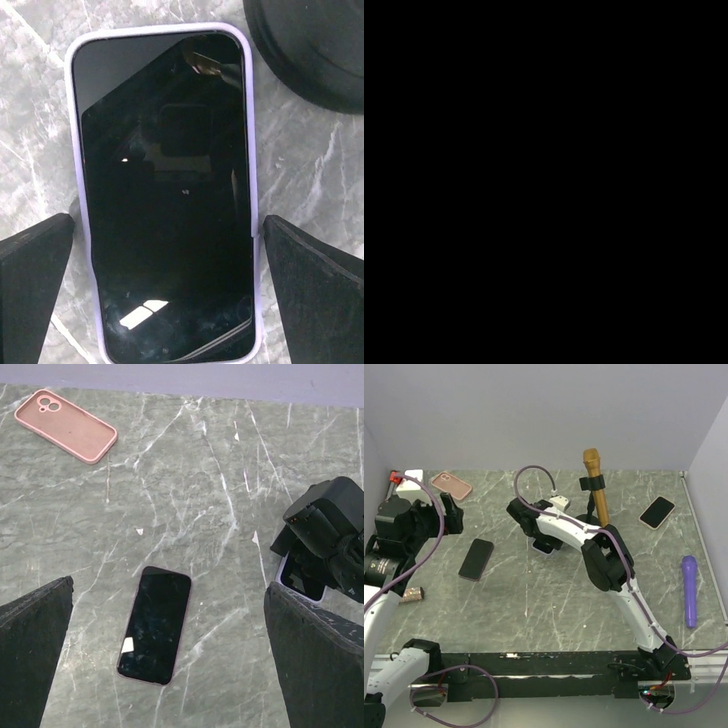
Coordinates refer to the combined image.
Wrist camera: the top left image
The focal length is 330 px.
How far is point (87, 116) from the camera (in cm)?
14.4
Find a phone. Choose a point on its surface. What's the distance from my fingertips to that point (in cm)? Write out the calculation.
Where the fingertips would meet: at (166, 222), depth ≈ 14.9 cm
Phone: at (165, 197), depth ≈ 14.8 cm
Forward = object depth − fingertip depth = 14.8 − 14.9 = -0.1 cm
Right of the fingertips ≈ 0.0 cm
Down from the fingertips ≈ -1.1 cm
Straight-line distance = √(forward² + right² + down²) = √((-0.1)² + 0.0² + (-1.1)²) = 1.1 cm
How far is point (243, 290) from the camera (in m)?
0.154
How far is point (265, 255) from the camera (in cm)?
15.6
